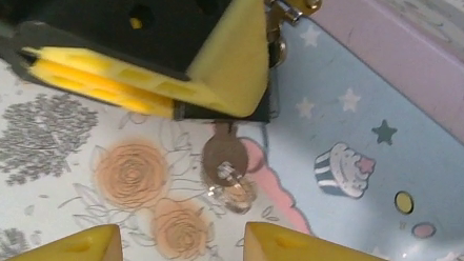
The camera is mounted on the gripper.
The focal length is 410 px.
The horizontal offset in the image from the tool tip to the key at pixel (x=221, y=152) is 0.5 in to the right.
